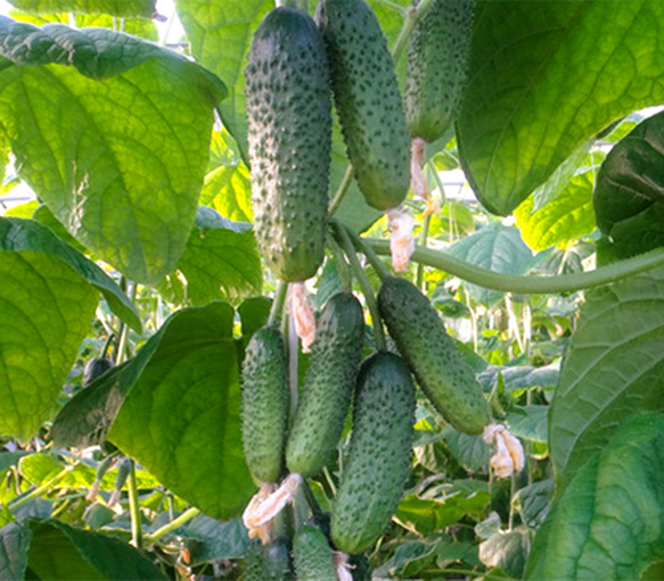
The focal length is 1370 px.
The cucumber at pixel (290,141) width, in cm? 3.0 centimetres.
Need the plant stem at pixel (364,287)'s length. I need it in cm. 5.5 centimetres.
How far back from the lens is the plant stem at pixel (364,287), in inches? 21.7 inches.
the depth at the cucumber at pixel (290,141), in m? 0.505 metres.
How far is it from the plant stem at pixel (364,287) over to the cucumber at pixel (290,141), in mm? 76 millimetres.
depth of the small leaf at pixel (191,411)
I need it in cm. 72.4 centimetres.
